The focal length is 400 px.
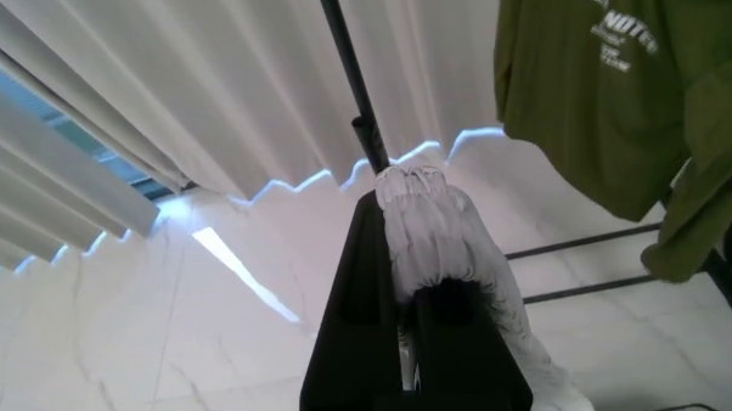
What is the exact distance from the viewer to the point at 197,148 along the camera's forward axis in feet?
4.668

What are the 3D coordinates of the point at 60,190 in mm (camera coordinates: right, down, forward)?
(-1178, -59, 1470)

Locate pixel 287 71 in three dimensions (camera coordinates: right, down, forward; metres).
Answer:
(-0.244, -0.416, 1.222)

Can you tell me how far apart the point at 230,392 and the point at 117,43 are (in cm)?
108.2

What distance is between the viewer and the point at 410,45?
1.195m

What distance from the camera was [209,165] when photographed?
150.8 centimetres

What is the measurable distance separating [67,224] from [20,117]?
579 millimetres

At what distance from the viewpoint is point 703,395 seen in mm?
914

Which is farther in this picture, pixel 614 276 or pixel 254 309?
pixel 254 309

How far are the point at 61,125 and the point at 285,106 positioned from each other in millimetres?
812

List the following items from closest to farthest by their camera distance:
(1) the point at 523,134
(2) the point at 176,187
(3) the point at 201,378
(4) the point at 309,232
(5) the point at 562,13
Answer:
(5) the point at 562,13, (1) the point at 523,134, (3) the point at 201,378, (4) the point at 309,232, (2) the point at 176,187

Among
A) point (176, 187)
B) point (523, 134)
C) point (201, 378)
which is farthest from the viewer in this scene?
point (176, 187)

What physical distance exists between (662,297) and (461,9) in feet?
3.132

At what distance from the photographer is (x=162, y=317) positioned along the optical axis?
4.728ft

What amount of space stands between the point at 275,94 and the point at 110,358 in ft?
3.731

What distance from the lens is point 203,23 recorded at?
108.1cm

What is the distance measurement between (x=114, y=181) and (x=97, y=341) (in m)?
0.624

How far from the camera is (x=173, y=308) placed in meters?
1.453

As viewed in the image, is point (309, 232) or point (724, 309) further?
point (309, 232)

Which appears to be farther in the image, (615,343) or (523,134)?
(615,343)

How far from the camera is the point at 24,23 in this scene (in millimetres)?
1026

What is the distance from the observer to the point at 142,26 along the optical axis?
3.498ft

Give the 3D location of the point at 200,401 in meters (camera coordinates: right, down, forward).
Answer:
(-0.528, 0.625, 1.219)
